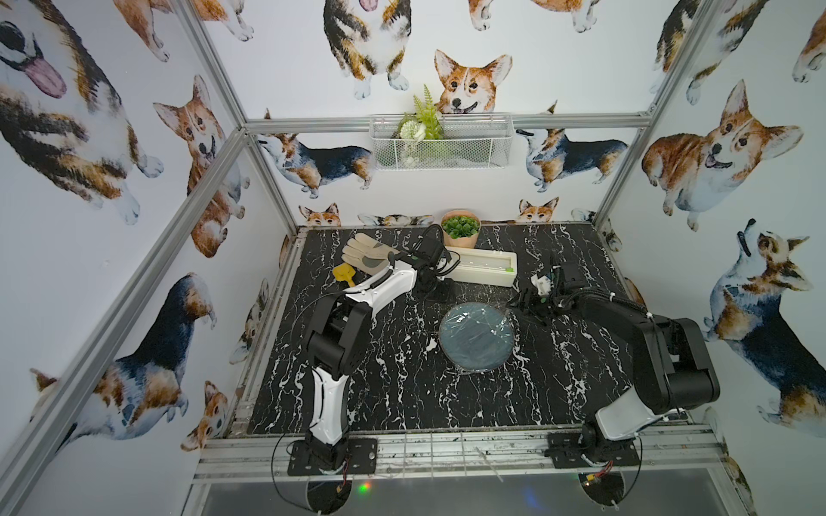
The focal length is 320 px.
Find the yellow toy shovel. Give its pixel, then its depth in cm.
(343, 272), 108.9 cm
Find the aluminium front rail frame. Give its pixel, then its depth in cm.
(670, 453), 76.7 cm
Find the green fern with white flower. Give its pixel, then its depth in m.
(423, 123), 0.834 m
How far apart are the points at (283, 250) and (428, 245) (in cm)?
69.7
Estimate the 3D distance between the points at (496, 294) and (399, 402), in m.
0.443
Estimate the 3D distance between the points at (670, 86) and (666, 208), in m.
0.328
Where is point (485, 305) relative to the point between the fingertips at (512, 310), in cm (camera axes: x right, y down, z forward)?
-7.1, -0.9, 4.5
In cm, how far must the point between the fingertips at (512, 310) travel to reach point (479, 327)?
10.7
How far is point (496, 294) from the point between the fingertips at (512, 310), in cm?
11.8
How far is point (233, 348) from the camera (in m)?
0.908
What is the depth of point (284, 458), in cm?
75.6
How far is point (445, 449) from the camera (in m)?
0.769
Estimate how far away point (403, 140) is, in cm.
86.2
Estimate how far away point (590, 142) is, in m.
1.030
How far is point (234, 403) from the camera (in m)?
0.884
